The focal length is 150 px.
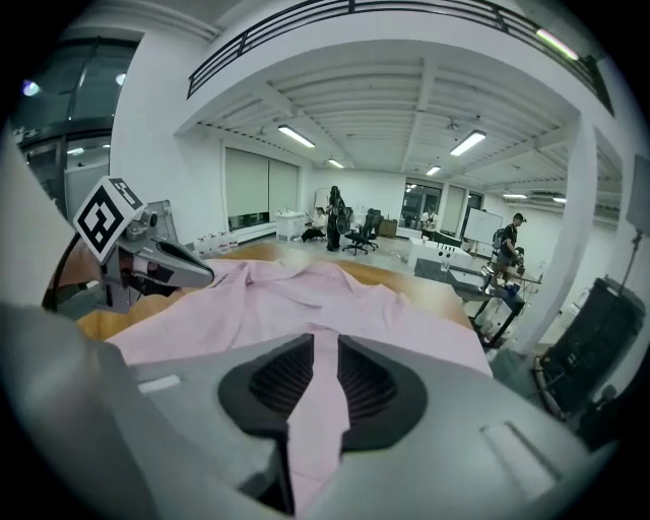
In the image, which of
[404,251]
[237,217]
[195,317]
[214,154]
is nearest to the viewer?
[195,317]

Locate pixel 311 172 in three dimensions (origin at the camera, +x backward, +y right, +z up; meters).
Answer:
(-6.092, -0.643, 3.839)

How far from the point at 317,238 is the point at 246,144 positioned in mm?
3477

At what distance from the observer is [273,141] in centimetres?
362.4

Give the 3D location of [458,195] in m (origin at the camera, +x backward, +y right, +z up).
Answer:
(-4.541, 5.100, 2.508)

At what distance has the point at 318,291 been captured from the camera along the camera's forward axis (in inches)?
17.77

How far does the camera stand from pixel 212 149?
248.0cm

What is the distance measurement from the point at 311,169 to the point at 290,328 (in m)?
7.06

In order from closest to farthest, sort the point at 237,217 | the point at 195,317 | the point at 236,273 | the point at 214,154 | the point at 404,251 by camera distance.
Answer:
1. the point at 195,317
2. the point at 236,273
3. the point at 214,154
4. the point at 237,217
5. the point at 404,251

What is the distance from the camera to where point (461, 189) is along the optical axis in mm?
4405

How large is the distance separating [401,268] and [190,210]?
4.77 meters

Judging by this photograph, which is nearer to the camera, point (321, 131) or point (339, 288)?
point (339, 288)

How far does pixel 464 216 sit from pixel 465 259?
10.476ft

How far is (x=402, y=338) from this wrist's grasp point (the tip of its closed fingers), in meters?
0.26

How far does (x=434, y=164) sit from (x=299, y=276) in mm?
5587

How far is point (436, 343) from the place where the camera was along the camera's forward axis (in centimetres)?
26.7

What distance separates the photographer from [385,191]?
545.4cm

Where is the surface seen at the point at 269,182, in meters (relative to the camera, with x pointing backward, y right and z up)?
(-4.604, -1.877, 2.605)

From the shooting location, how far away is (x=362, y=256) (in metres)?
3.83

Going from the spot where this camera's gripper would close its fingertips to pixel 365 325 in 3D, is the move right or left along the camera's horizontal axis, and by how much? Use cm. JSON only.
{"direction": "right", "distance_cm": 9.8}

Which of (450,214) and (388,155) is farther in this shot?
(450,214)

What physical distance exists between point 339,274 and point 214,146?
162.25 inches

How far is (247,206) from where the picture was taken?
4045mm

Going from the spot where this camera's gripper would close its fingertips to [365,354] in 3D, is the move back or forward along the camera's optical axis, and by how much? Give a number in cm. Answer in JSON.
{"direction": "back", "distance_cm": 3.1}

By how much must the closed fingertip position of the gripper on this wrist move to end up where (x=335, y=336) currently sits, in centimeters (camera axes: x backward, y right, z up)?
(-19.6, 2.7, -10.7)

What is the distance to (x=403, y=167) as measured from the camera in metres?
4.40

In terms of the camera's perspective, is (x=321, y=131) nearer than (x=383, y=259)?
Yes
